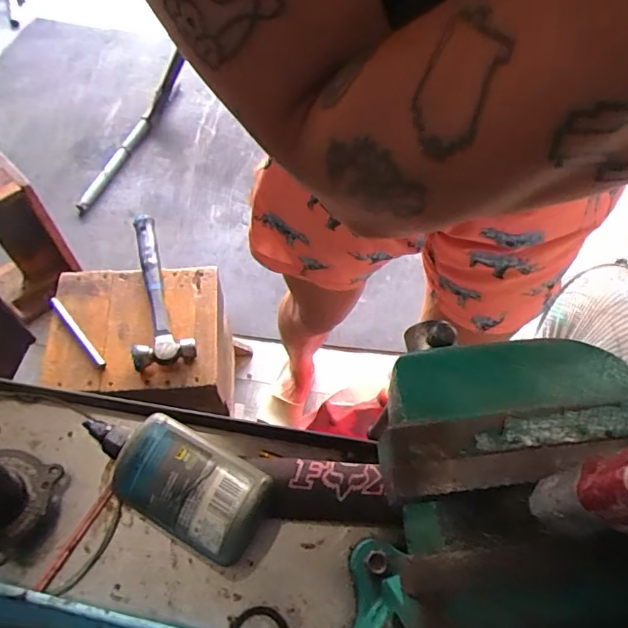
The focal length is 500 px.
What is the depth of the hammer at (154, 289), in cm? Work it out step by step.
Edge pixels: (141, 215), (166, 366)
True size parallel to the image plane ≈ 29.0 cm
Size in the image = √((166 - 141)² + (366 - 215)²) = 153 px
Depth = focal length × true size / size in the image = 500 × 29.0 / 153 = 94.8 cm
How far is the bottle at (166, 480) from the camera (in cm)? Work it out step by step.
Edge pixels: (83, 424), (258, 526)
True size parallel to the image plane ≈ 13.8 cm
Size in the image = √((258 - 83)² + (526 - 424)²) = 203 px
Depth = focal length × true size / size in the image = 500 × 13.8 / 203 = 34.0 cm
